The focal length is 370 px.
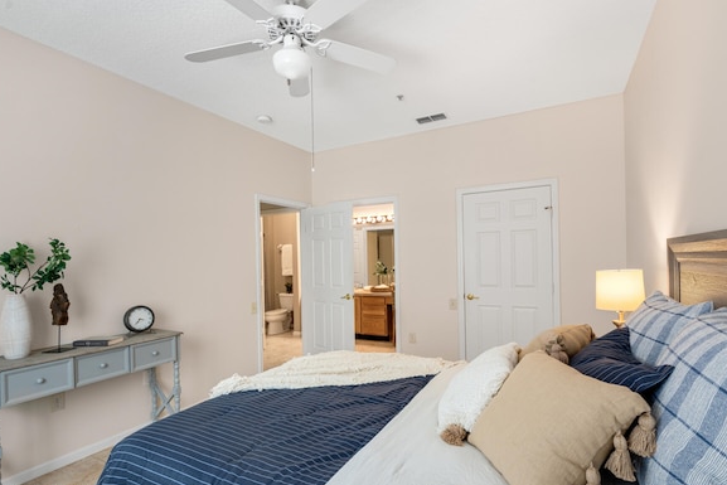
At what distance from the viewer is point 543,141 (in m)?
3.57

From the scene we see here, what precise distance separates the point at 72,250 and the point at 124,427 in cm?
140

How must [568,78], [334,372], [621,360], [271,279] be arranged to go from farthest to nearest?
[271,279] → [568,78] → [334,372] → [621,360]

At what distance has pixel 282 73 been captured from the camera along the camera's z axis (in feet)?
6.44

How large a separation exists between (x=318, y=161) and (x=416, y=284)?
2054 mm

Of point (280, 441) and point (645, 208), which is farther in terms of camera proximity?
point (645, 208)

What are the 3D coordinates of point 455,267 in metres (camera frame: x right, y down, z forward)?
(0.99, 0.27, 3.94)

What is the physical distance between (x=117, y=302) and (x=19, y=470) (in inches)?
43.8

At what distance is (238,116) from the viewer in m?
3.65

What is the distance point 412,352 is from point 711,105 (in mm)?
3325

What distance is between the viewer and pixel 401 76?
2912 mm

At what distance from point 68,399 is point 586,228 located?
14.3 feet

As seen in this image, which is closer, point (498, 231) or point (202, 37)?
point (202, 37)

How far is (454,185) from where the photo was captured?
3978mm

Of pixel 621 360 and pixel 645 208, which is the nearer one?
pixel 621 360

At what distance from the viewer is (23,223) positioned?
232 centimetres

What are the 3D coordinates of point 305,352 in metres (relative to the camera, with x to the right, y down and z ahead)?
(-0.75, 1.41, 4.70)

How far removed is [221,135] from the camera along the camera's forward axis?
3.63m

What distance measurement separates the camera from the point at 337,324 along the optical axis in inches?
175

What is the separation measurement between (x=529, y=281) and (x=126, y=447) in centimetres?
340

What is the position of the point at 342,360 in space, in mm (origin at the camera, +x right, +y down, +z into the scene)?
(-133, 742, 2282)

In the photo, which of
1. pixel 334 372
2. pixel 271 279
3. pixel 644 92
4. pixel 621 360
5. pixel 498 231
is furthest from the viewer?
pixel 271 279

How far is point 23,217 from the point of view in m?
2.32
